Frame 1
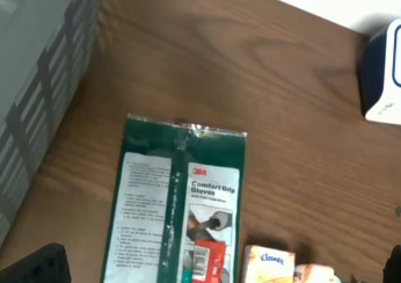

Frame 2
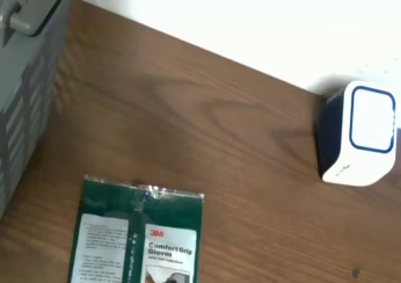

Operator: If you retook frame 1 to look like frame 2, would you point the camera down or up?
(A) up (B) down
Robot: (A)
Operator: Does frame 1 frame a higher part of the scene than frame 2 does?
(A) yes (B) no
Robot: (B)
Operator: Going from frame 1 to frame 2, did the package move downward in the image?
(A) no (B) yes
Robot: (B)
